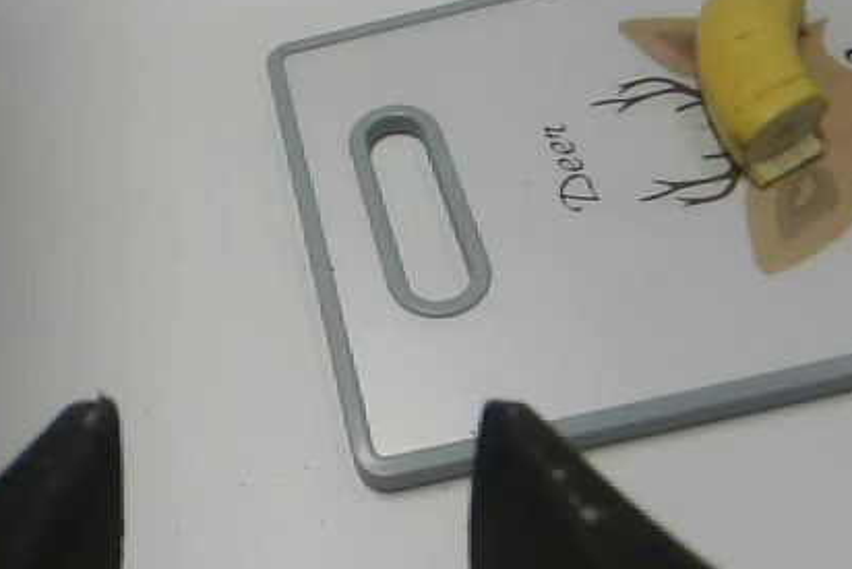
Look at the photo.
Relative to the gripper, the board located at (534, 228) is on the right.
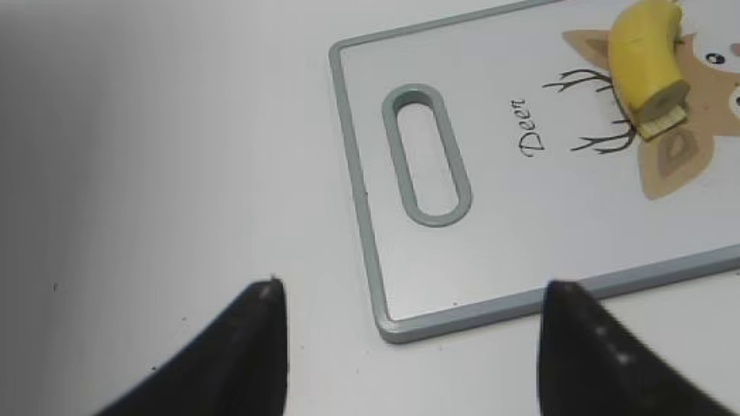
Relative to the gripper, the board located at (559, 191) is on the right.
